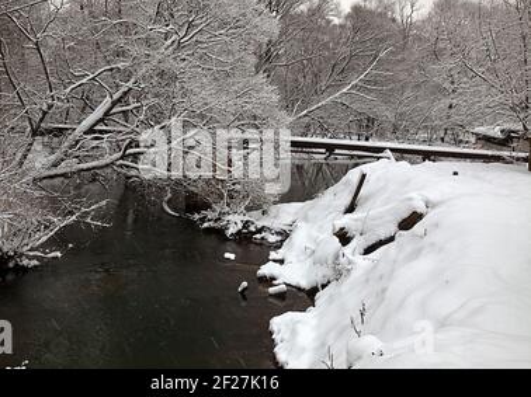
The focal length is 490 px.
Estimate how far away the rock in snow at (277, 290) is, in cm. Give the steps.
Opposite edges: (267, 292), (287, 287)
Real size ≈ 40.8 cm
Size in pixels = sqrt((287 - 267)^2 + (292 - 287)^2) = 21 px
Distance = focal length * real size / size in pixels = 490 * 40.8 / 21 = 952.0 cm
